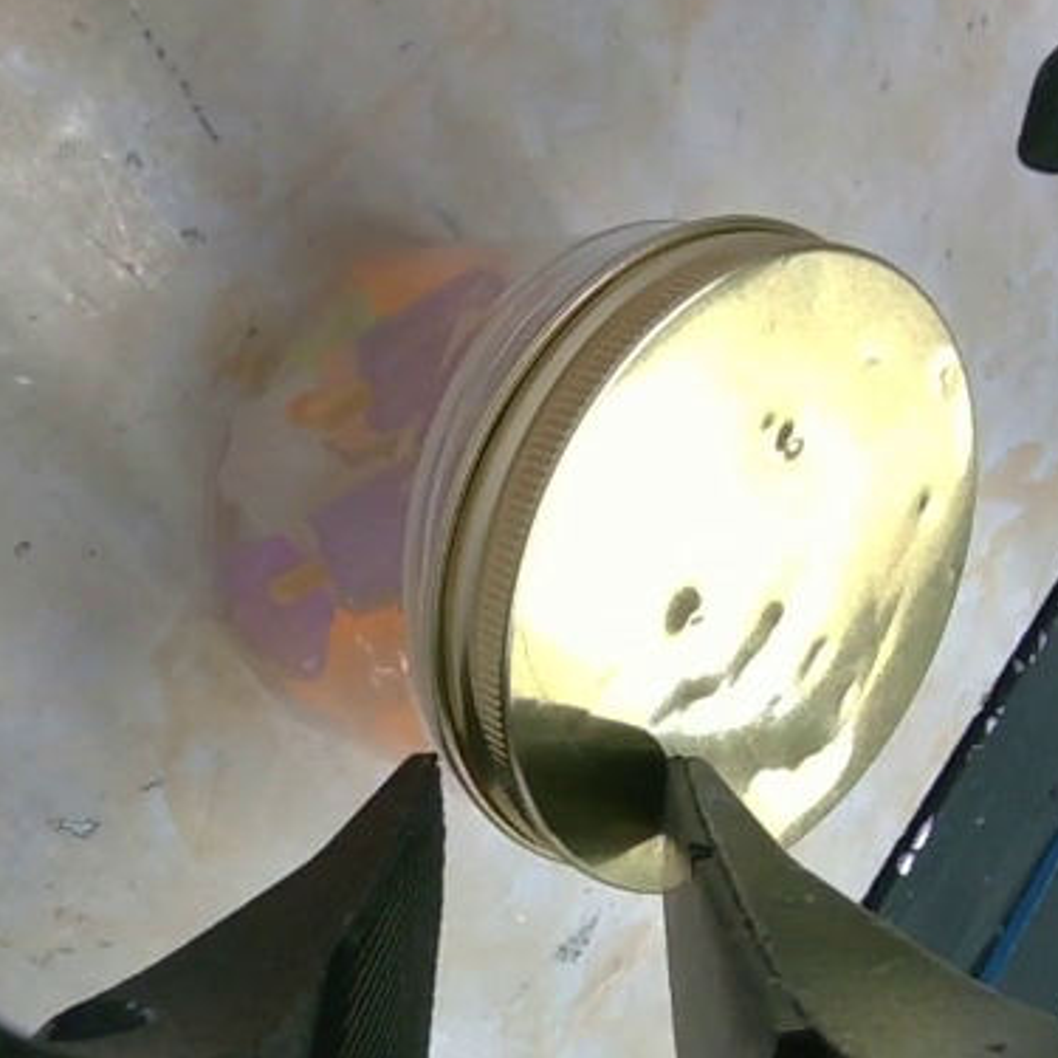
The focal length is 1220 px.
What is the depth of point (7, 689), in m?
0.162
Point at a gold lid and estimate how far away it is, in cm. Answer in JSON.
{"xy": [703, 574], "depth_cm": 13.9}
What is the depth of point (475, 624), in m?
0.126
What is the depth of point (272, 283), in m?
0.175
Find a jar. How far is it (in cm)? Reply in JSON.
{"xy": [596, 469], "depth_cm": 12.6}
